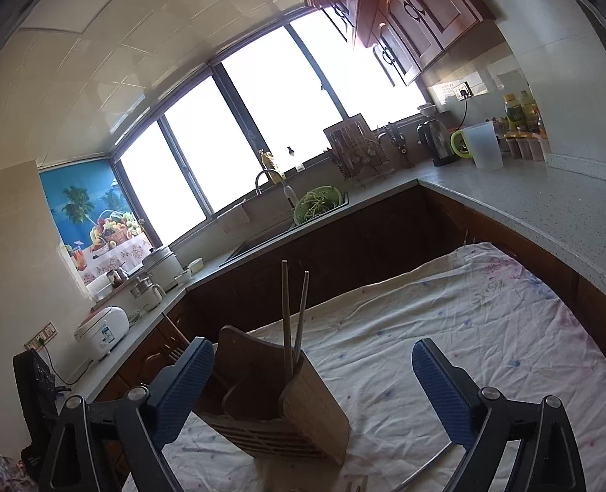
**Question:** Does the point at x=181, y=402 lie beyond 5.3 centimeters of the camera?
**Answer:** Yes

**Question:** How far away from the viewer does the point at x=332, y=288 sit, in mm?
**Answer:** 1317 millimeters

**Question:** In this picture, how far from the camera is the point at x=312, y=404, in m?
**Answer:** 0.211 meters

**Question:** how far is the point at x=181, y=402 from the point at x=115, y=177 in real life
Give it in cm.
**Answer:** 272.5 centimeters

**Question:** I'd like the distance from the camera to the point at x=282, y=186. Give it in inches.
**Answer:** 67.6 inches

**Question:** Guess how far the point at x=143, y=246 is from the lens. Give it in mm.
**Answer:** 2059 millimeters

